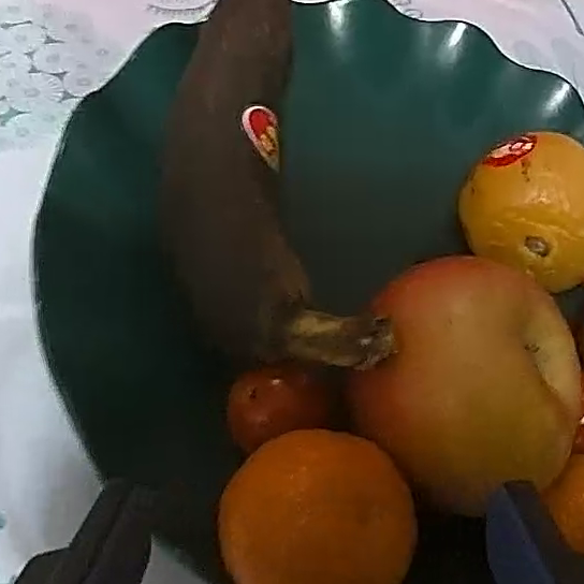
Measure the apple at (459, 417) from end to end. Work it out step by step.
Actual span ≈ 6.0 cm
Opposite edges: (432, 502), (509, 265)
Apparent span = √((509 − 432)² + (502 − 265)²) = 249 px
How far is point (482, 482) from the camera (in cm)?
14.4
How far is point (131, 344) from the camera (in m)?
0.171
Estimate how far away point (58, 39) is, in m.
0.231
